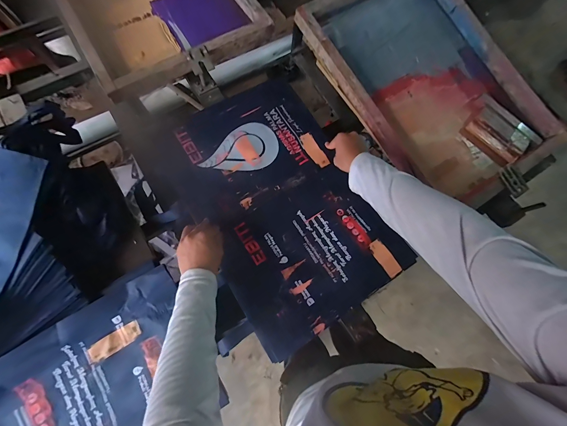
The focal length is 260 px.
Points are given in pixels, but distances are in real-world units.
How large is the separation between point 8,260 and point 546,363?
76.9 cm

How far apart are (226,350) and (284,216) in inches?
11.96

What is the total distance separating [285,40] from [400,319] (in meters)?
1.86

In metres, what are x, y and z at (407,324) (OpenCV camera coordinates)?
(0.696, 0.625, 1.451)

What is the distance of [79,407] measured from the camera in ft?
1.59

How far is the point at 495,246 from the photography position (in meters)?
0.32

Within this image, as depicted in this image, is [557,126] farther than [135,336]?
Yes

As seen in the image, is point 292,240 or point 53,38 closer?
point 292,240

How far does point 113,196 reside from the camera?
22.40 inches

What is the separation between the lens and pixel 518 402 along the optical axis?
0.23 metres

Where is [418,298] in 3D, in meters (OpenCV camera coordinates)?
(0.734, 0.463, 1.399)

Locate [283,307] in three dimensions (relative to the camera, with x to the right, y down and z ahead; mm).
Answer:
(0, 205, 557)

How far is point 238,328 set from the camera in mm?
540

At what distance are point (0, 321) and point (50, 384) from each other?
0.505 feet

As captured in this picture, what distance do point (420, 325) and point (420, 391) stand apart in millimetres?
1314

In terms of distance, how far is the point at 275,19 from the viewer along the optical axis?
785 mm

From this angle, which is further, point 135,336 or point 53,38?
point 53,38

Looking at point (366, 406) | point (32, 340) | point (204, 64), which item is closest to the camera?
point (366, 406)

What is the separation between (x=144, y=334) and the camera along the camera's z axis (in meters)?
0.52

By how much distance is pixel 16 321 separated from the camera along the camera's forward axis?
44.8 centimetres

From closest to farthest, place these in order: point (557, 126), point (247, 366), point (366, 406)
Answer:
point (366, 406), point (557, 126), point (247, 366)

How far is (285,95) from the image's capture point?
694mm

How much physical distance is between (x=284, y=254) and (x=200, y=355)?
0.27 metres
